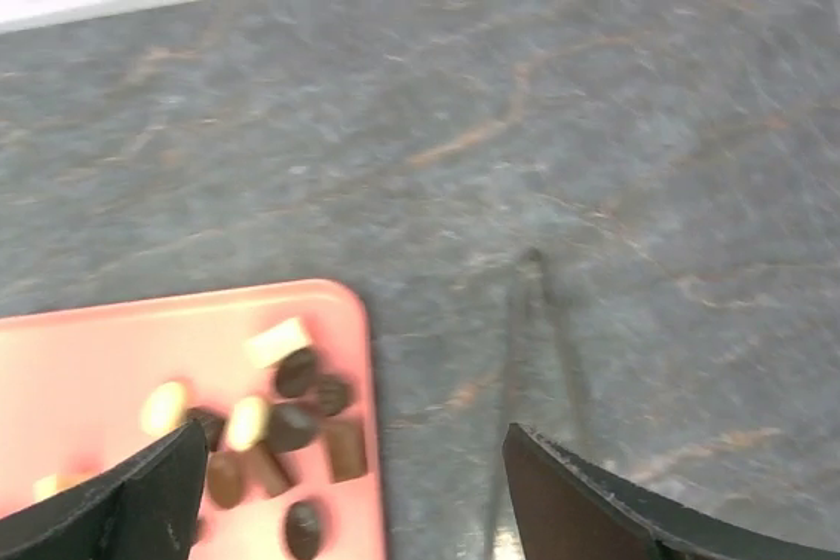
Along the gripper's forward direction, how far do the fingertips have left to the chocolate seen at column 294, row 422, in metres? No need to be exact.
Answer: The chocolate seen at column 294, row 422: 0.12 metres.
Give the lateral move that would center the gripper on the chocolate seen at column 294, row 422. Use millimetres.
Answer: Should be 40 millimetres left.
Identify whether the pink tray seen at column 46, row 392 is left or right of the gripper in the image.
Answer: Left, as far as I can tell.
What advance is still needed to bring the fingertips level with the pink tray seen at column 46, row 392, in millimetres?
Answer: 170 millimetres or so.
